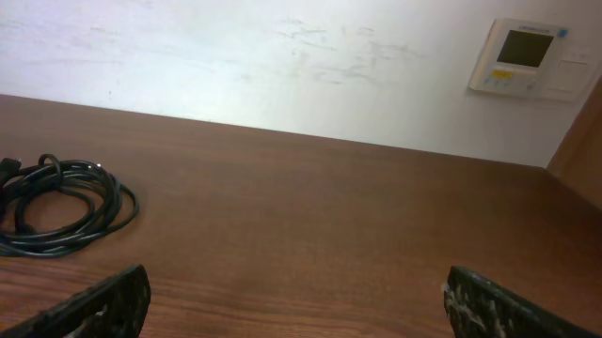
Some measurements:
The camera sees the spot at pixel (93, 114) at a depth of 57.4 cm.
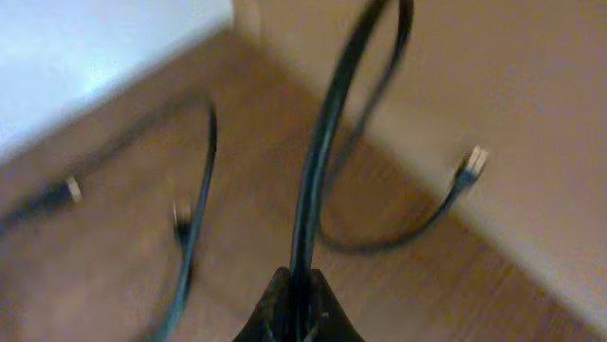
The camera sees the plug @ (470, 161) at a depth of 23.3 cm.
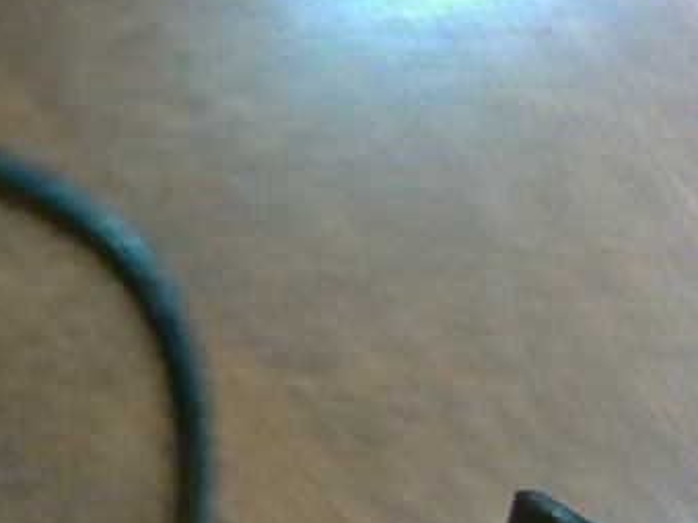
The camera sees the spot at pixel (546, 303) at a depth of 13.8 cm.
